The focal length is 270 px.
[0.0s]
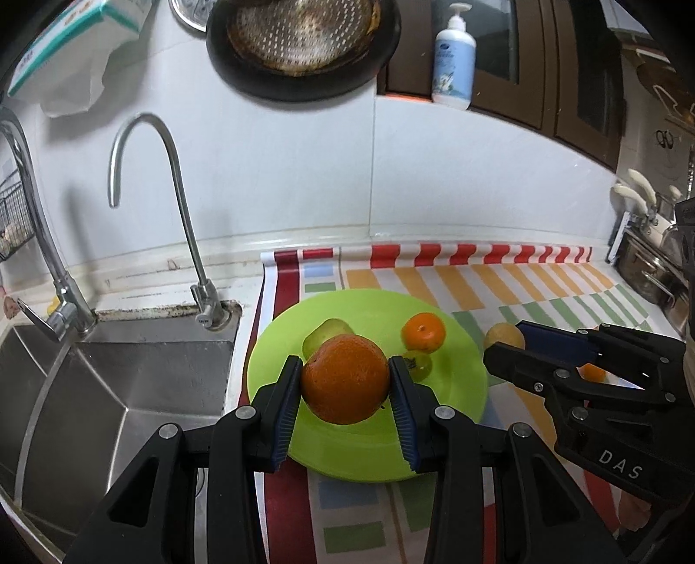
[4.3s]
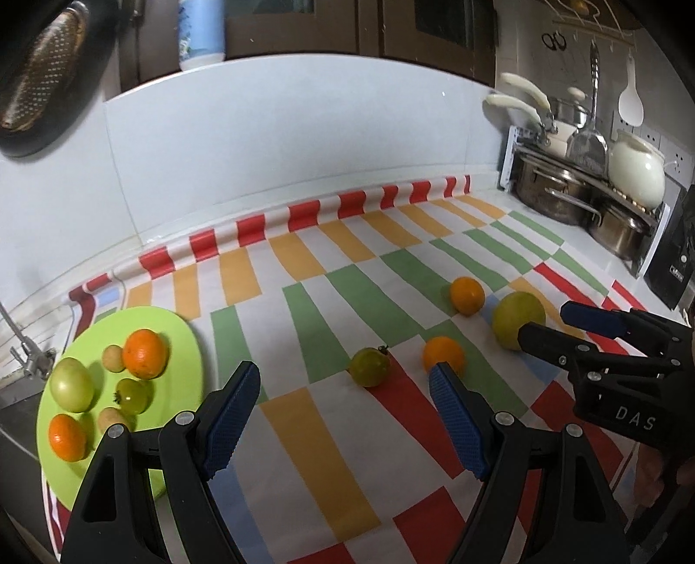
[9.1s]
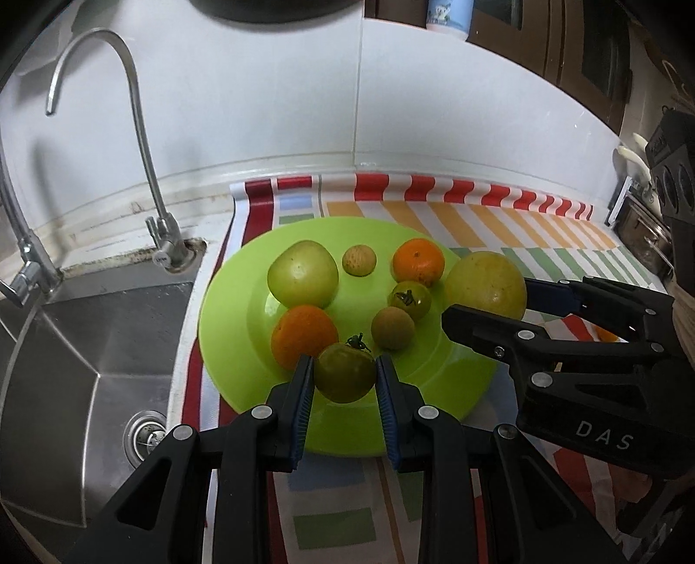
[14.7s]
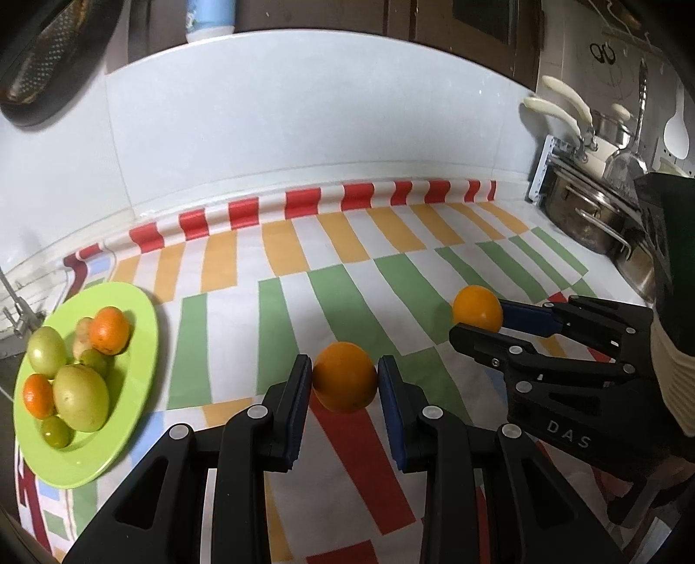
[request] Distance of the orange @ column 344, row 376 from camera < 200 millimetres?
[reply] Yes.
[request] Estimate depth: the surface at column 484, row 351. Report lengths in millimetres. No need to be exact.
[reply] 127 millimetres.
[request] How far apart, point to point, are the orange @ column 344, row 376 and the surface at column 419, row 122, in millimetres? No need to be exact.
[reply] 361 millimetres.
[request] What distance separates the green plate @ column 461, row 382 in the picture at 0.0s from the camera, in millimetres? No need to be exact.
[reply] 221 millimetres.
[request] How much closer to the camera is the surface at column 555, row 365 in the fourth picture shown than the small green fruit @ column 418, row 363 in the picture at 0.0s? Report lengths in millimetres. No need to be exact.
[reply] 137 millimetres.
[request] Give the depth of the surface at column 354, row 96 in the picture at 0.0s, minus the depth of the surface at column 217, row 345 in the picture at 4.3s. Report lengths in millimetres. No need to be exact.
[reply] 50 millimetres.
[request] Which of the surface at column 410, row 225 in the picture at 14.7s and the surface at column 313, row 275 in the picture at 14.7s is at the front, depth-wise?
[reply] The surface at column 313, row 275 in the picture at 14.7s.
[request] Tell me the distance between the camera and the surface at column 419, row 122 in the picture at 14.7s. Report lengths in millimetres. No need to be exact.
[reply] 314 millimetres.
